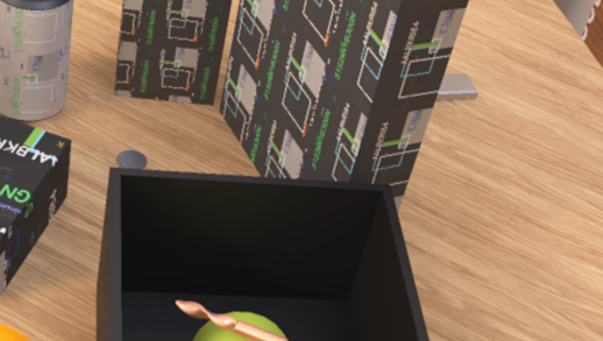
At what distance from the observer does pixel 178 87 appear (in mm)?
1065

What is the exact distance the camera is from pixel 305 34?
0.907 meters

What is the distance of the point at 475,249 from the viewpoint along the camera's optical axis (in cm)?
100.5

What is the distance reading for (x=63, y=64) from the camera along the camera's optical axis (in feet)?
3.272

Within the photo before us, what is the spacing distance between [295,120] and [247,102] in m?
0.086

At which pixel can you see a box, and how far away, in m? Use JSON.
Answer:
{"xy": [177, 1], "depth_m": 1.005}

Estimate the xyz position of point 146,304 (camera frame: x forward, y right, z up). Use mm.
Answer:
(887, -115, -99)

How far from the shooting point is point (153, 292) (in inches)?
35.30

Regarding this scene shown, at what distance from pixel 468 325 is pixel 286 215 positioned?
0.607 ft

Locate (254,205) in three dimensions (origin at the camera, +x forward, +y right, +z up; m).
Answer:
(0.848, -0.033, -0.025)

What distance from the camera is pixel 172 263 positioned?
878 millimetres

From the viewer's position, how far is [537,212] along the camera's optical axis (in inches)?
41.60

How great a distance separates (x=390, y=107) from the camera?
2.788ft
